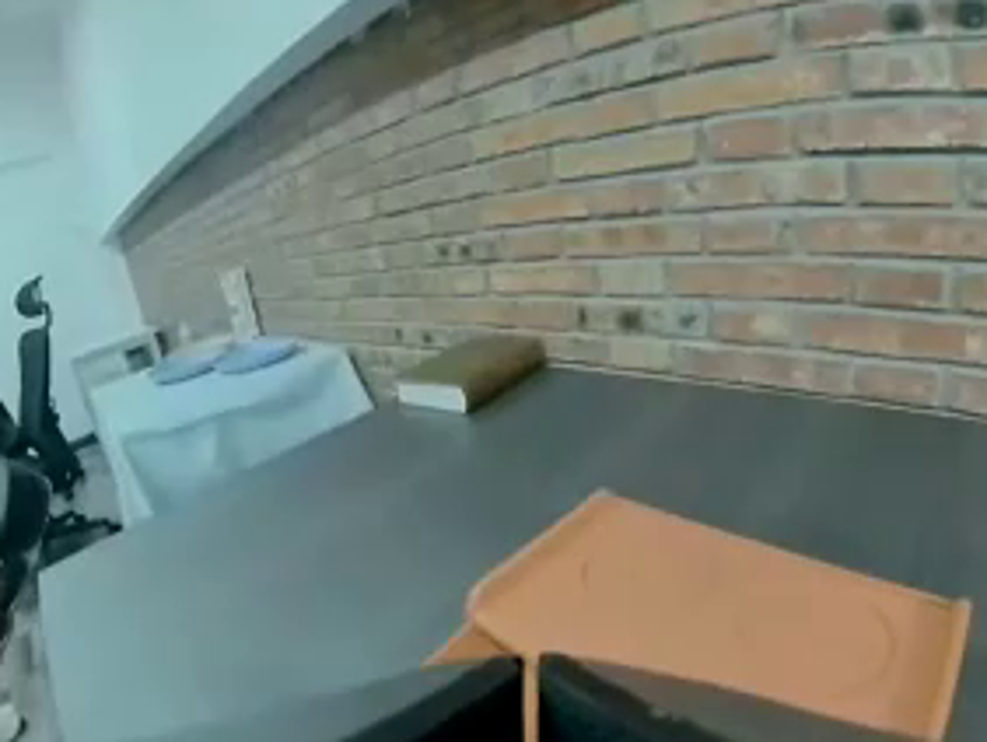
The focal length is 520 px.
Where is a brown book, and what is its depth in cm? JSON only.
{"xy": [467, 372], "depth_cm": 77.7}
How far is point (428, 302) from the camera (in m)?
1.032
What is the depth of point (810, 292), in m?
0.578
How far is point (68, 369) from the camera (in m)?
2.693
